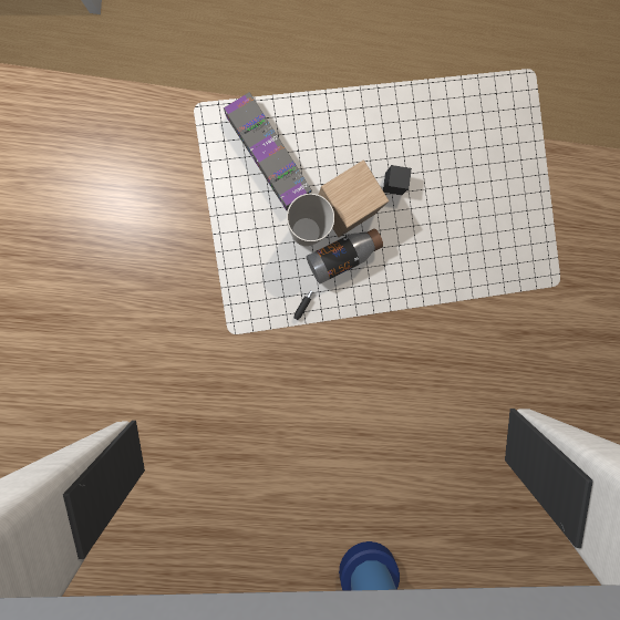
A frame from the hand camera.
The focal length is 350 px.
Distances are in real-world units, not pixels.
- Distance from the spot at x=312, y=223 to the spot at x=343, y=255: 8 centimetres
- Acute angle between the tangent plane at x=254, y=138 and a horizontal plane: 0 degrees
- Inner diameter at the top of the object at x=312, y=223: 6 centimetres
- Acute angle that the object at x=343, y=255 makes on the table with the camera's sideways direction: 26 degrees
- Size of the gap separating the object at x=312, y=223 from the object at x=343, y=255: 1 centimetre
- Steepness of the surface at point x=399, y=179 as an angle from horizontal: 0 degrees
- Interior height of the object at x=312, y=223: 9 centimetres
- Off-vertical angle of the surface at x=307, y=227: 90 degrees
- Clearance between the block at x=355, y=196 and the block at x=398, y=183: 3 centimetres
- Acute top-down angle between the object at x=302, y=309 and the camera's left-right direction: 60 degrees
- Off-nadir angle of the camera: 5 degrees
